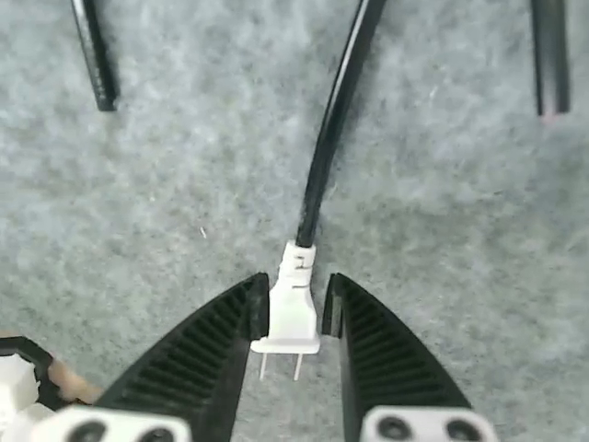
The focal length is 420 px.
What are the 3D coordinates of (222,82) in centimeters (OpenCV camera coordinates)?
(-1.8, -3.6, 11.2)

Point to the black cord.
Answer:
(331, 121)

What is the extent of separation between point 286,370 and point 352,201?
0.08 meters

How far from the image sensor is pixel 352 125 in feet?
0.38

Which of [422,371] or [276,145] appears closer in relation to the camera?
[422,371]

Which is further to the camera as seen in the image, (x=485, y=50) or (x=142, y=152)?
(x=142, y=152)

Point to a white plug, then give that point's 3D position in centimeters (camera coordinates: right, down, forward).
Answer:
[294,318], at (0.2, 3.5, 14.5)

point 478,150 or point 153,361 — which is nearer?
point 153,361

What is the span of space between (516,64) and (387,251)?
0.206 feet

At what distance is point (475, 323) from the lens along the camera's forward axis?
0.483ft

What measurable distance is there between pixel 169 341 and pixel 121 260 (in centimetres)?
6.1

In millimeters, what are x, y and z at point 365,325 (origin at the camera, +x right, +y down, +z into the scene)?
(19, 27, 104)

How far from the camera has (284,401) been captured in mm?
181

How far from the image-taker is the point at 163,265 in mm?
147

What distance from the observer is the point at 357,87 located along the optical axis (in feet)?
0.36

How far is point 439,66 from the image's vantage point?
0.346ft

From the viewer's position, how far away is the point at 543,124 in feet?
0.36

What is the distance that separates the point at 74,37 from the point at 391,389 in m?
0.12

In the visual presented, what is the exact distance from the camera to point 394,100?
0.362ft
